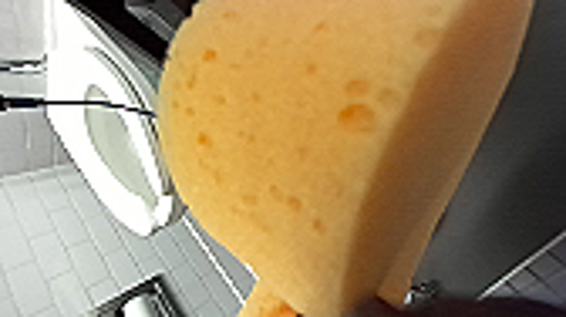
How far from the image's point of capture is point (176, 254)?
112.6 centimetres

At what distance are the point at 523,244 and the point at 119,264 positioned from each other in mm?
1119

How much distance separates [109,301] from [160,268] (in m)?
0.18

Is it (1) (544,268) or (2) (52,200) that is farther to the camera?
(2) (52,200)

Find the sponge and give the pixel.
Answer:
[321, 143]

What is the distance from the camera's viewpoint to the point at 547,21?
0.28 m

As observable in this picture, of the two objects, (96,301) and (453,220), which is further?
(96,301)

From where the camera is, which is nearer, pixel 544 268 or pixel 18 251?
pixel 544 268

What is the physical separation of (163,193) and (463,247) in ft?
1.66

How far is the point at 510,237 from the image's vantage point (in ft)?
1.04

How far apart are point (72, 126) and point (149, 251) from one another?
53.2 centimetres

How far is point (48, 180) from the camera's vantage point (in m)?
1.15

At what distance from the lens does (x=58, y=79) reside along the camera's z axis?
755 millimetres

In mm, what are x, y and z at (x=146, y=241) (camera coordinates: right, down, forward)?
(-491, 305, 1121)

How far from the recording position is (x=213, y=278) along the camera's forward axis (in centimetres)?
112.2

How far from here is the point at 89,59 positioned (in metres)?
0.66

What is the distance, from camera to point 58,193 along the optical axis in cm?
113.0

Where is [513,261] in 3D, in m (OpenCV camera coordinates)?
(0.262, 0.110, 0.320)
